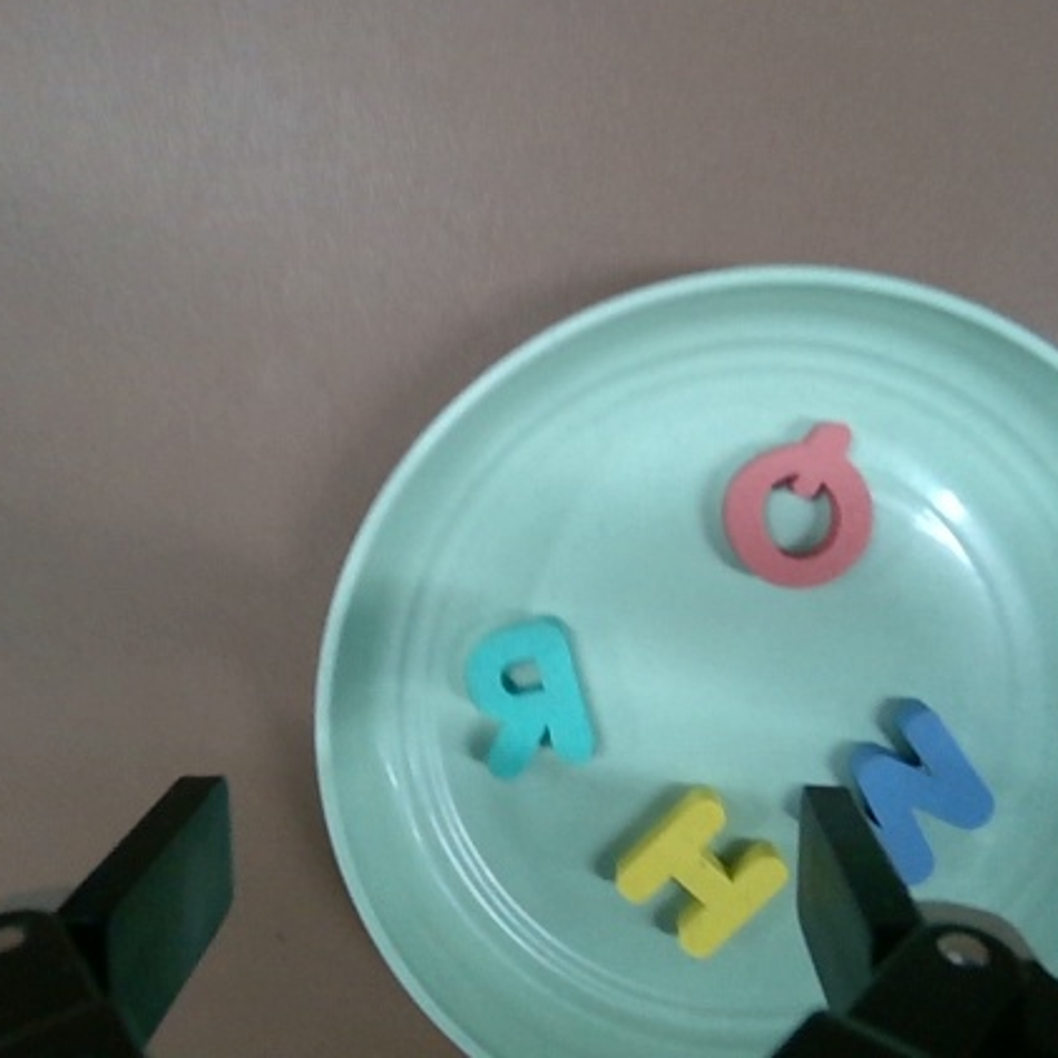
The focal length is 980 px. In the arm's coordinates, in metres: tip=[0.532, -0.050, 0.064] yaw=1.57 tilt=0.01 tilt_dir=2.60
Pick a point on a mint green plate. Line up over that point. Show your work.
Mint green plate: pixel (521, 478)
Where the gripper would land: (532, 716)
Error right in the picture ~ -0.001 m
Error up in the picture ~ 0.055 m
Picture right, in the arm's axes = (cos(yaw), sin(yaw)) = (cos(1.57), sin(1.57)) = (0.001, 1.000)
Picture up, in the arm's axes = (-sin(yaw), cos(yaw)) = (-1.000, 0.001)
Move = error right * picture right + error up * picture up = -0.001 * (0.001, 1.000) + 0.055 * (-1.000, 0.001) = (-0.055, -0.001) m
Goal = tip + move = (0.532, -0.050) + (-0.055, -0.001) = (0.477, -0.051) m
Length of the move = sqrt((-0.055)**2 + (-0.001)**2) = 0.055 m
Already lined up (within 0.02 m)? 0.055 >= 0.02, so no
